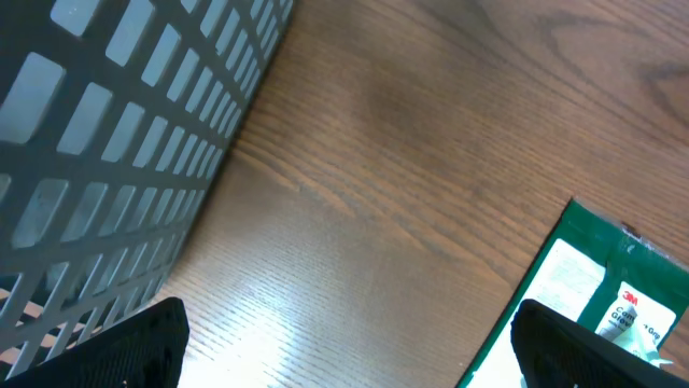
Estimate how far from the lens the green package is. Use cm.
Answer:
Roughly 32.3 cm.
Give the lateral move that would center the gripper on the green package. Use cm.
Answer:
Best guess: 23.7 cm to the right.
